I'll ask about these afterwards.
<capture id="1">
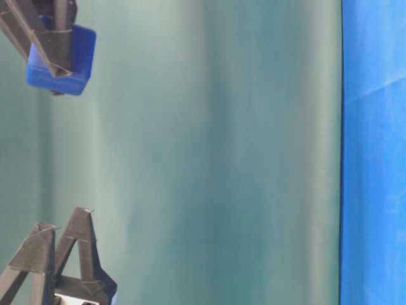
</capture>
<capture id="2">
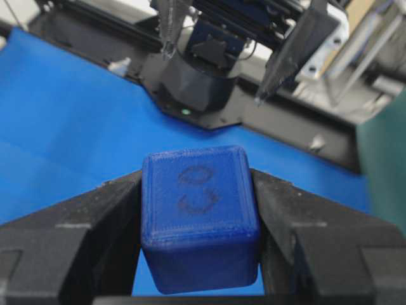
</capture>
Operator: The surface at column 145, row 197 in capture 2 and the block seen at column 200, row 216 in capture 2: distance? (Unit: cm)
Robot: 1.8 cm.
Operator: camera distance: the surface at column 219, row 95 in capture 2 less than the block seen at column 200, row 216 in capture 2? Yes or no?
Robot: No.
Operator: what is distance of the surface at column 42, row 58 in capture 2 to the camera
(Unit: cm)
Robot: 65.6 cm.
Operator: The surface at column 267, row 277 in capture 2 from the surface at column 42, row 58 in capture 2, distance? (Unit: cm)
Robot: 63.1 cm.
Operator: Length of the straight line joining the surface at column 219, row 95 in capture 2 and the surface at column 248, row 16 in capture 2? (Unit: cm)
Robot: 39.4 cm.
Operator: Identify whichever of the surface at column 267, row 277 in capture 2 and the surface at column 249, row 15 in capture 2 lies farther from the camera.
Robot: The surface at column 249, row 15 in capture 2.
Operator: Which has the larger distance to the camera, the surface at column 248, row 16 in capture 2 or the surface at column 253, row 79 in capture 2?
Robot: The surface at column 253, row 79 in capture 2.
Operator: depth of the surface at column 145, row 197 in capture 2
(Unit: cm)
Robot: 12.5 cm.
